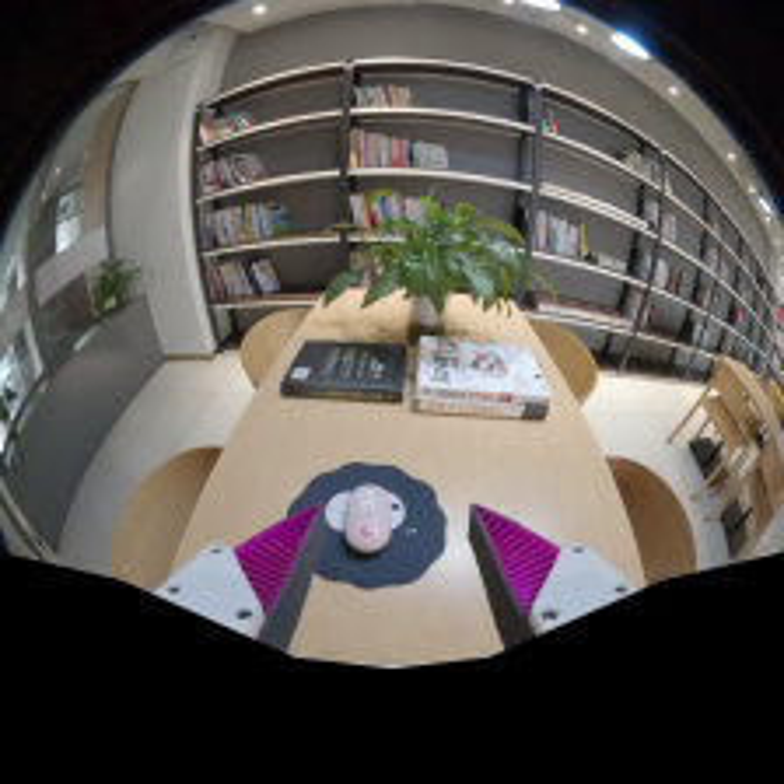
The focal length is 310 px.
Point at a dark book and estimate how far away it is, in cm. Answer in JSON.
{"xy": [323, 369], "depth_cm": 63.0}
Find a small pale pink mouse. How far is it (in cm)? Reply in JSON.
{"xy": [369, 509], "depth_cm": 36.8}
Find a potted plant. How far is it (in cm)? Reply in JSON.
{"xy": [425, 278], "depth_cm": 55.6}
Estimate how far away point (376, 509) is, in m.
0.37
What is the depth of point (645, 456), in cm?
138.3
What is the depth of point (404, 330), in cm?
83.5
